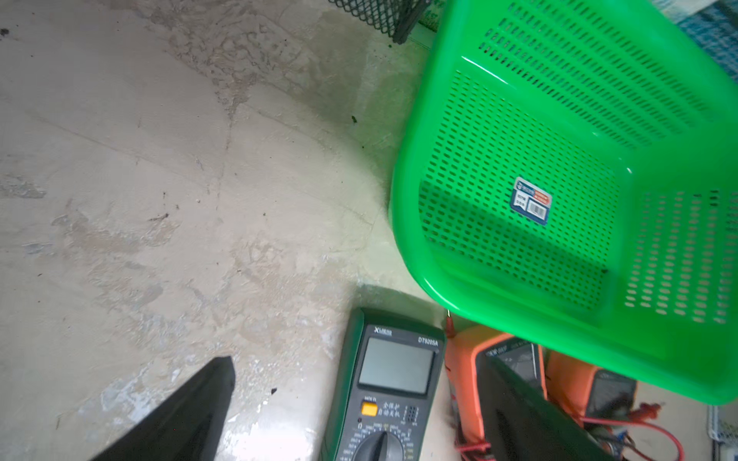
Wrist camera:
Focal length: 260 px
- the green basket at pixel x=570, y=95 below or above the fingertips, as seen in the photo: Above
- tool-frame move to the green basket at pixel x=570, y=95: Right by 8.9 inches, then up by 3.1 inches, then forward by 9.4 inches
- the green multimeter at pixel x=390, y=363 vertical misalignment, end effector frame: Down by 4.0 inches
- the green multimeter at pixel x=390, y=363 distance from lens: 8.2 inches
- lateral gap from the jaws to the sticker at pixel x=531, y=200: Right by 7.6 inches
